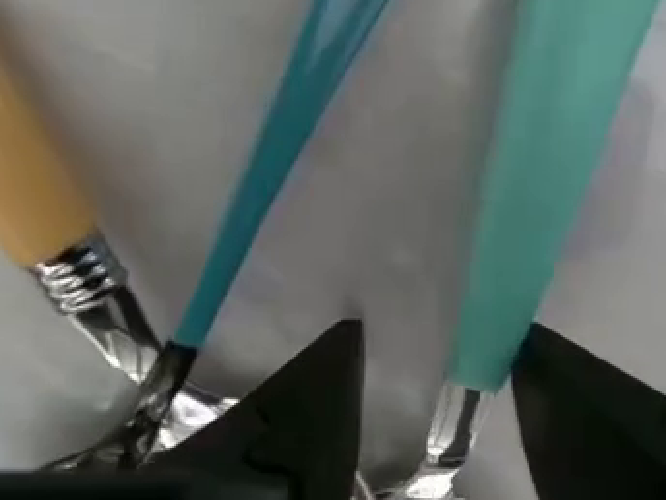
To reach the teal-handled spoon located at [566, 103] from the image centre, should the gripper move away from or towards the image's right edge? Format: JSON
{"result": "towards"}

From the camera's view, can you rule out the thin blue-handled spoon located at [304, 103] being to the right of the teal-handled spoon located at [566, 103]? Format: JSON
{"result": "yes"}

